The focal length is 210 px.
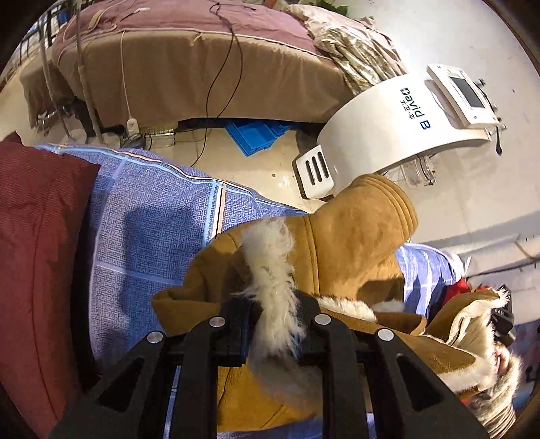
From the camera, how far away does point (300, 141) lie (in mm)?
1339

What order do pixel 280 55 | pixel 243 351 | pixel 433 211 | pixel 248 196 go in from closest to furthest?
pixel 243 351 → pixel 248 196 → pixel 280 55 → pixel 433 211

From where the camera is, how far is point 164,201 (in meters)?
0.25

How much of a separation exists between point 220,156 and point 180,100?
0.42 m

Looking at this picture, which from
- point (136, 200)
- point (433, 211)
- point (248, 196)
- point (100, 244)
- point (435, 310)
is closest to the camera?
point (100, 244)

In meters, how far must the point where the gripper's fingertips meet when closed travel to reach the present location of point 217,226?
0.17

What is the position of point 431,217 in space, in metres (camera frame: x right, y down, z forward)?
(0.956, -0.050, 0.963)

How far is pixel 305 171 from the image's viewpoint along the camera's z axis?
3.802ft

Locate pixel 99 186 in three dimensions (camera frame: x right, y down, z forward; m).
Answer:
(-0.229, -0.052, 0.203)

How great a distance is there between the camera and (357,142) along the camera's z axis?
794 millimetres

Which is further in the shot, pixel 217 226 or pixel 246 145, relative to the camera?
pixel 246 145

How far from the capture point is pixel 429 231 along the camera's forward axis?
3.237 ft

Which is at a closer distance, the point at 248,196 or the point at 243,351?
the point at 243,351

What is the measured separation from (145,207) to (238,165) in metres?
0.91

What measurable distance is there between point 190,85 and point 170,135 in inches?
13.55

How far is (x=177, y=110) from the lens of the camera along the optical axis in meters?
0.73

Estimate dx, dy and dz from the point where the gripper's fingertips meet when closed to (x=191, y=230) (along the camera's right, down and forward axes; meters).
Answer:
(-0.105, -0.029, 0.134)

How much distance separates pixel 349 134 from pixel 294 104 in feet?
1.08

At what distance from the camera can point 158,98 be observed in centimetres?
62.5

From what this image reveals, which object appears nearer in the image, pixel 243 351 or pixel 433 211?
pixel 243 351

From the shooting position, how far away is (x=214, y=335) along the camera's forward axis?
0.07 meters

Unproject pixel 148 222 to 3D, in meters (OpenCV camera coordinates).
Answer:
(-0.157, -0.005, 0.236)

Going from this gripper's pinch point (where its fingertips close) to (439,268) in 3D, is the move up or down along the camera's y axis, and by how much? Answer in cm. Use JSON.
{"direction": "down", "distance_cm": 11.7}

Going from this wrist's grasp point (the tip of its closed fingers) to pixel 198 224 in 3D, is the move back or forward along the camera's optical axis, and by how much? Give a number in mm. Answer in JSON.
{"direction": "forward", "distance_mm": 140}

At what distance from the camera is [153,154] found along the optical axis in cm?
26.7

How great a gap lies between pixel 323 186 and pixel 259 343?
3.489 feet

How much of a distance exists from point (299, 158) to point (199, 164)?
57.1 cm
